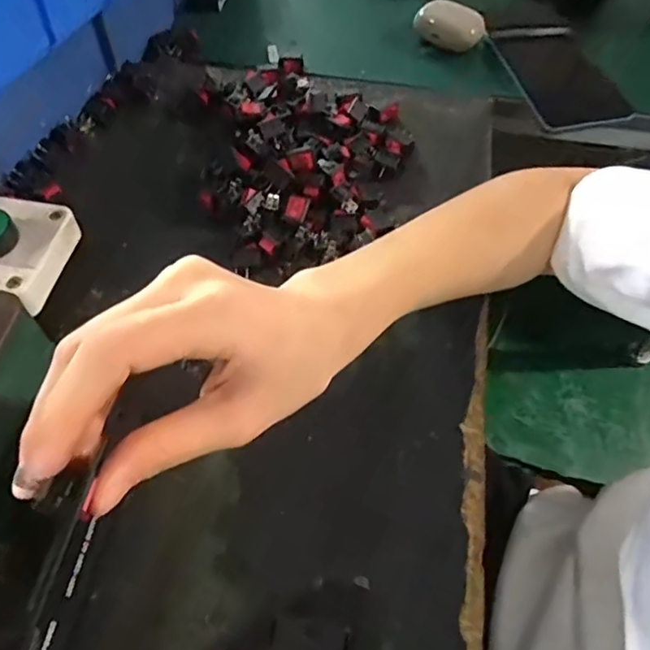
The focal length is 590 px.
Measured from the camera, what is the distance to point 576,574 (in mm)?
371

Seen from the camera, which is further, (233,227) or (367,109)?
(367,109)

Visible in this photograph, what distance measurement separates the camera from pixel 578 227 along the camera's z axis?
32.5 centimetres

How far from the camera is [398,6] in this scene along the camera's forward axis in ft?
1.793

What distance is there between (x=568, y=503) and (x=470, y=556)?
20.7cm

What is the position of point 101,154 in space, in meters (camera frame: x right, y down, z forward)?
(-0.170, -0.130, 0.438)

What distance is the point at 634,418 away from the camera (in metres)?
1.065

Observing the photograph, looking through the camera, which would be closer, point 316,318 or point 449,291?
point 316,318

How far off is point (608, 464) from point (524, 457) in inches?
5.49

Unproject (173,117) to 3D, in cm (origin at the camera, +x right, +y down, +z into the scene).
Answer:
(-11.7, -16.1, 44.6)

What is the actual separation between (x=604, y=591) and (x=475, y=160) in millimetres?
291

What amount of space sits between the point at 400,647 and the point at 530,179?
10.34 inches

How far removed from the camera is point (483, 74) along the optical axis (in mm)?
473

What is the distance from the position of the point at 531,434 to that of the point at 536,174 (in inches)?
31.50

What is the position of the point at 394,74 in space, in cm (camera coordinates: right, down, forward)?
(5.9, -21.3, 49.2)

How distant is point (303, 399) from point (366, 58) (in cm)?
37.6

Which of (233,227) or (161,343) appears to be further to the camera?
(233,227)

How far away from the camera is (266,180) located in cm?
39.4

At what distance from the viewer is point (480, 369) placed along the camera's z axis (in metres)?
0.352

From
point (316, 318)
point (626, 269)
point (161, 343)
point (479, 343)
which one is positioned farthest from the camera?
point (479, 343)

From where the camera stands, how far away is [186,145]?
43.1 cm

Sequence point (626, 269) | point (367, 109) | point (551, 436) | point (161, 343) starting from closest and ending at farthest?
point (161, 343) → point (626, 269) → point (367, 109) → point (551, 436)

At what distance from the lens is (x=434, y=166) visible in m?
0.428
